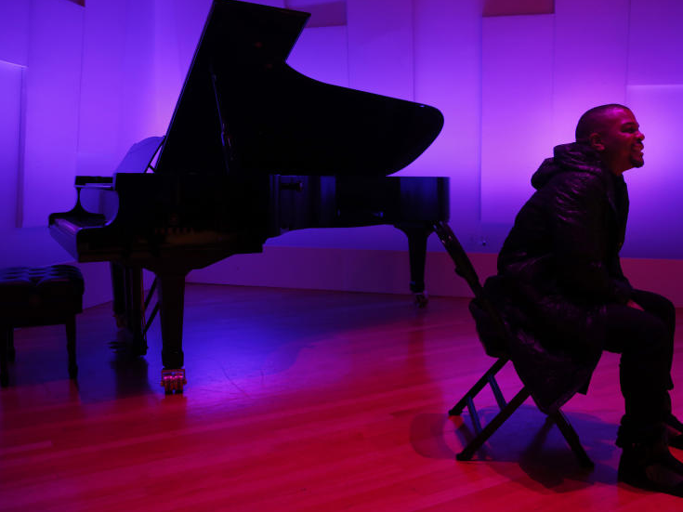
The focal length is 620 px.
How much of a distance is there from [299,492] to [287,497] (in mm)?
44

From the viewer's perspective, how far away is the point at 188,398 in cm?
277

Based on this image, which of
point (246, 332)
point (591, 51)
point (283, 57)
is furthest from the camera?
point (591, 51)

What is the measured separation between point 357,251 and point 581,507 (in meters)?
3.73

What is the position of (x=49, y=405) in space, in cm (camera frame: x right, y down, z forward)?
(-124, 64, 268)

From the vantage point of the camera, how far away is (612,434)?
2.33 meters

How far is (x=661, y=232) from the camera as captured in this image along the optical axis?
4818mm

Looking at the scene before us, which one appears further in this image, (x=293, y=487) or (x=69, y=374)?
(x=69, y=374)

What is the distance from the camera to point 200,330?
13.1 ft

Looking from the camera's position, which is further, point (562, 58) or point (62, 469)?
point (562, 58)

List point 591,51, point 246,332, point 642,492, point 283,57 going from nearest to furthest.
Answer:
point 642,492 → point 283,57 → point 246,332 → point 591,51

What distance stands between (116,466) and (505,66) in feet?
13.6

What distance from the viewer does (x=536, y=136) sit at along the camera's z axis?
4901 mm

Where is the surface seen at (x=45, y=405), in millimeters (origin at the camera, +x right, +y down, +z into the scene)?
(-1263, 637, 2678)

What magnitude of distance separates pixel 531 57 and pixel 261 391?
11.6 feet

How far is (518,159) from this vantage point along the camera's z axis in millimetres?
4963

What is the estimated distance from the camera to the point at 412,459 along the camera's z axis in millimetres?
2132

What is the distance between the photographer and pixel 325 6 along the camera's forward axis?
5.32m

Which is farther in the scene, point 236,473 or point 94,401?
point 94,401

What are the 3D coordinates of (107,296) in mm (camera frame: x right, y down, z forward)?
(-1867, 324, 4980)

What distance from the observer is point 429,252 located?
5.28m

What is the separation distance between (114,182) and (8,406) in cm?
107

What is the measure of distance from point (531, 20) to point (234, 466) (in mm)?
4187
